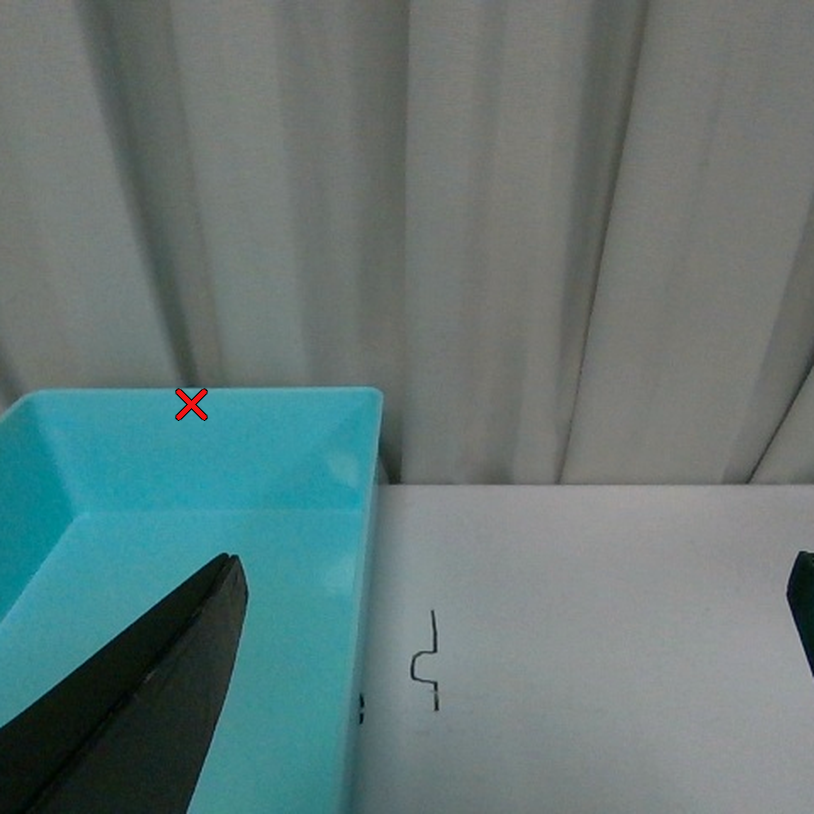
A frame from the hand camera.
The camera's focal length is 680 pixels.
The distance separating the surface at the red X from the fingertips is 39.7 centimetres.
